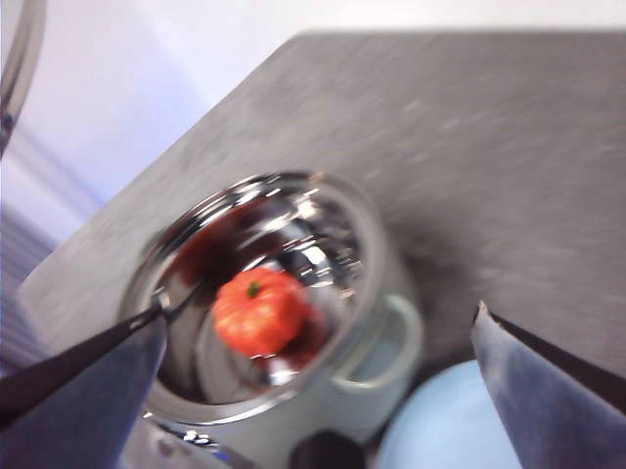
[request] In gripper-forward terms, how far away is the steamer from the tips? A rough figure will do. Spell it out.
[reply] eleven inches
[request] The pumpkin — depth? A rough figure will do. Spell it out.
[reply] fourteen inches
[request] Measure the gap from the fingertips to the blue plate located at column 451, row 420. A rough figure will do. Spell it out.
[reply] three inches
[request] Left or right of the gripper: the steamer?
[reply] left
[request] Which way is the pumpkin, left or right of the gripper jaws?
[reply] left
